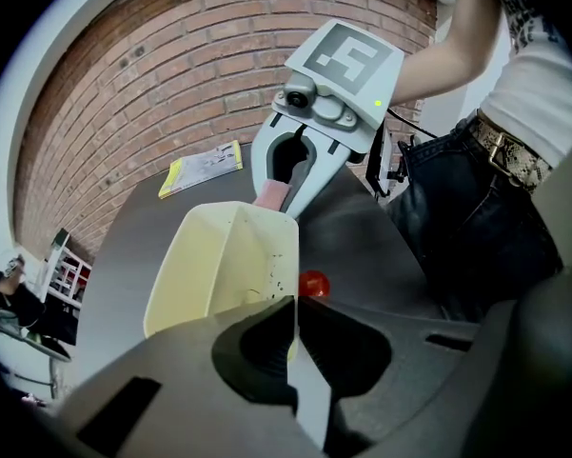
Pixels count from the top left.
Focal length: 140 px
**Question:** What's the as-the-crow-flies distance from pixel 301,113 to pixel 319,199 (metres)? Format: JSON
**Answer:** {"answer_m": 0.175}

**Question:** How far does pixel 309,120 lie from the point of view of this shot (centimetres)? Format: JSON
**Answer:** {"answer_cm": 11.4}

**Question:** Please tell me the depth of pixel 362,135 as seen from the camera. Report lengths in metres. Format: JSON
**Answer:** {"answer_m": 0.106}

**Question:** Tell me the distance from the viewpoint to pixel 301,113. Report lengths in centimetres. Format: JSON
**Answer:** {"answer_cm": 11.1}

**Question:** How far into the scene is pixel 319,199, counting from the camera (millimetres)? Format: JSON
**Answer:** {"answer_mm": 271}

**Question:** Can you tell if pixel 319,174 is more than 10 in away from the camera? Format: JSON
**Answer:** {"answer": false}

